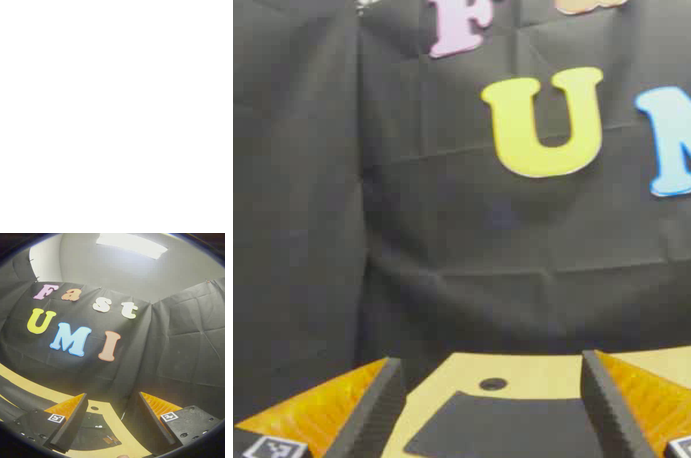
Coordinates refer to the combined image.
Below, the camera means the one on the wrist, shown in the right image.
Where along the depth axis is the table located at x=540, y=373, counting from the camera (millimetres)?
790 mm
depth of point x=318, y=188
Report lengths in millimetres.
1332 mm
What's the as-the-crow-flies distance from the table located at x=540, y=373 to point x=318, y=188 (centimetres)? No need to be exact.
106 cm
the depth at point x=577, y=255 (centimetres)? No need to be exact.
103 cm
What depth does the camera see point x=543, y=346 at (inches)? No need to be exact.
42 in
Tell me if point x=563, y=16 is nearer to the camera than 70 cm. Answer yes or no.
No
